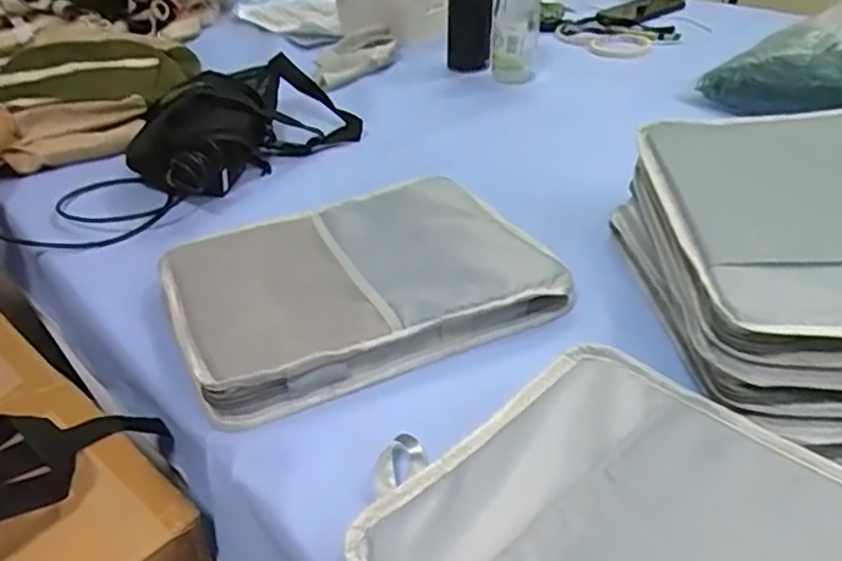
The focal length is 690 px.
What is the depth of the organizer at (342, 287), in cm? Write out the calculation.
Edges: (188, 368), (546, 247)
Real size: about 32.8 cm
Apparent size = sqrt((546 - 188)^2 + (368 - 247)^2) = 378 px
Distance = focal length * real size / apparent size = 690 * 32.8 / 378 = 59.9 cm
